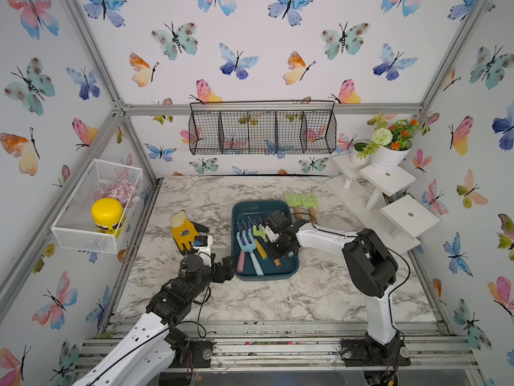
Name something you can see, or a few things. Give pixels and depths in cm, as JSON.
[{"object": "pink items bag", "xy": [125, 191], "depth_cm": 70.5}, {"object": "white stepped wooden shelf", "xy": [396, 222], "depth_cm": 88.2}, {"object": "small white pot", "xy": [356, 146], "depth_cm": 104.3}, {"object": "artificial flowers", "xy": [399, 136], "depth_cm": 84.3}, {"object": "yellow lidded jar", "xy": [107, 212], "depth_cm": 64.5}, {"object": "white flower pot", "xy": [386, 159], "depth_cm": 89.4}]
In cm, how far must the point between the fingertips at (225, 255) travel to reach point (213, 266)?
10.7
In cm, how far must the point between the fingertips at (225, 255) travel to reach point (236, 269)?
13.5
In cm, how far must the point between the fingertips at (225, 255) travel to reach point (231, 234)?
16.1
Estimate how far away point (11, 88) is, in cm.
57.4
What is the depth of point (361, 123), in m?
1.039
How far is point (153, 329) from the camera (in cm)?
52.0
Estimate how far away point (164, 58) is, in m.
0.836
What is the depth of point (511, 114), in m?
0.630
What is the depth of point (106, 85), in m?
0.859
